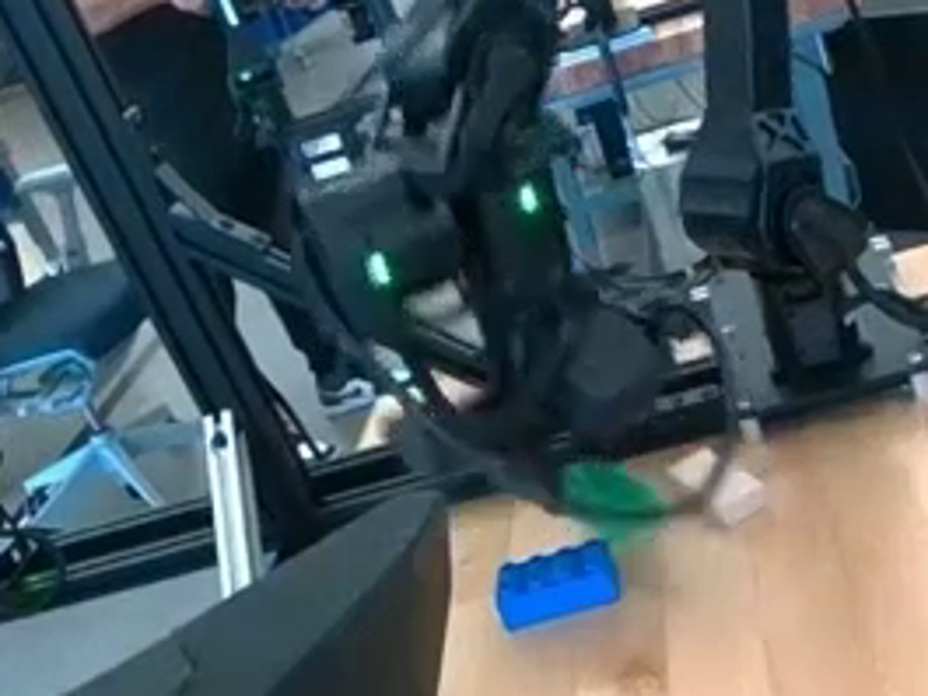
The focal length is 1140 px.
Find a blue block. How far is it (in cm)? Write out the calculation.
Position in the image: (555, 585)
Endpoints: (494, 601), (619, 568)
Apparent size = sqrt((619 - 494)**2 + (601 - 568)**2) = 129 px
Real size ~ 6.9 cm
Distance from the camera = focal length * real size / apparent size = 1140 * 6.9 / 129 = 61.0 cm
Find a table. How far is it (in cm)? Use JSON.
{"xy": [873, 585], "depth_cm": 54.7}
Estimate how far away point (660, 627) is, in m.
0.570
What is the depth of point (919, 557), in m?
0.555
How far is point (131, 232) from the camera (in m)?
0.651
